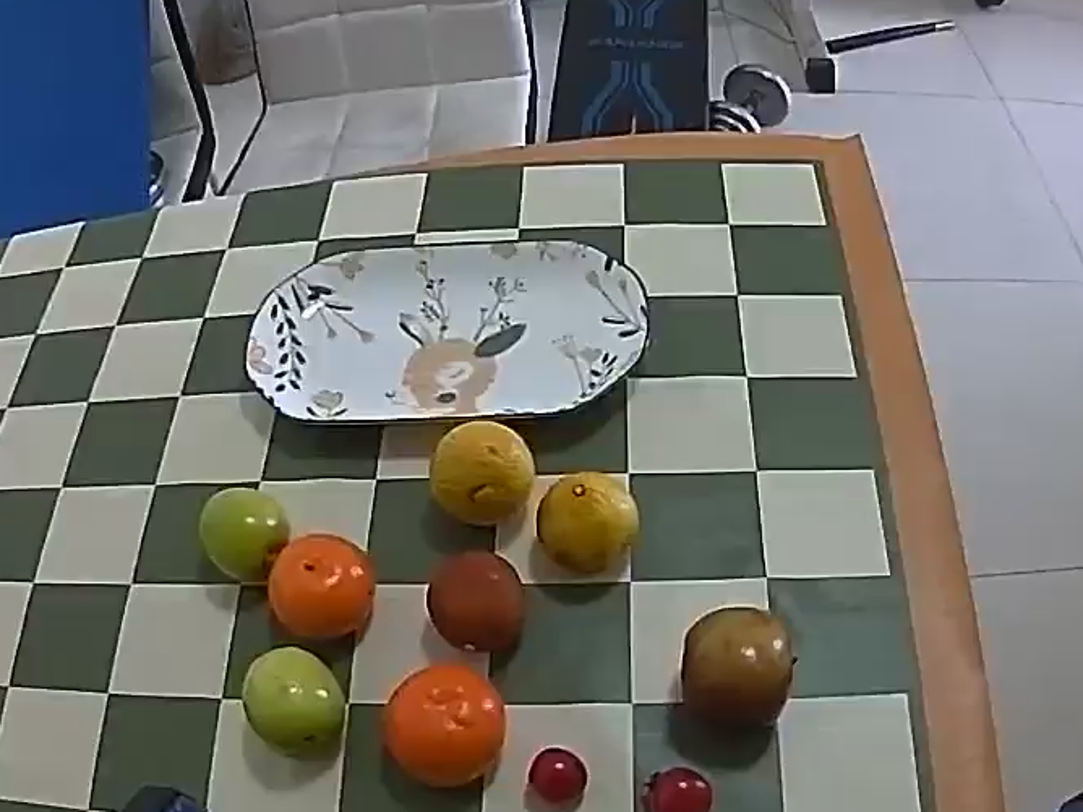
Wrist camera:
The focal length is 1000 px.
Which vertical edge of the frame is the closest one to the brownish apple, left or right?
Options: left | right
right

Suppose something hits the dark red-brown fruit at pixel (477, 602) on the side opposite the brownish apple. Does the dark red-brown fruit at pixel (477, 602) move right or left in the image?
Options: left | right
right

